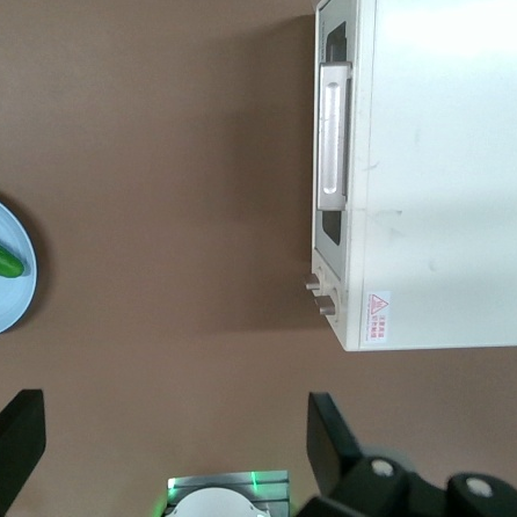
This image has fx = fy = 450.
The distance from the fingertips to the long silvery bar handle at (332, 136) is 32 centimeters.
